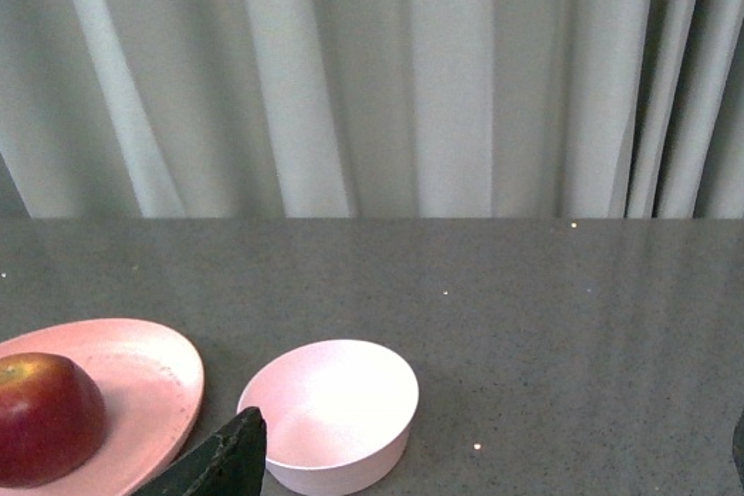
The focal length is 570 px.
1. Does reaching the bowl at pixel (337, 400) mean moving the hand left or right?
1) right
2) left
2)
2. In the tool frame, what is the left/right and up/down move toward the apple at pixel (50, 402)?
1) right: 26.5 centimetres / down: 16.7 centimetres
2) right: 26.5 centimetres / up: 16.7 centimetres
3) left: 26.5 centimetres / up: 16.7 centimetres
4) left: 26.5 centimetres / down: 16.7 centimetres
4)
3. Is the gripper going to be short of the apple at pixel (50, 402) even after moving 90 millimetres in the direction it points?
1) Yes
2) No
1)
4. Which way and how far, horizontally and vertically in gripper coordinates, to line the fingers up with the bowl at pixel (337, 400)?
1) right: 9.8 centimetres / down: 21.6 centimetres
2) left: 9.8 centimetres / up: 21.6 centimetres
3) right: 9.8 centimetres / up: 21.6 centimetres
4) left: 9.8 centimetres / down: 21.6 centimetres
4)
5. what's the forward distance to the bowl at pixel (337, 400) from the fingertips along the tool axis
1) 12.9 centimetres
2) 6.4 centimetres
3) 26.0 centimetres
3)
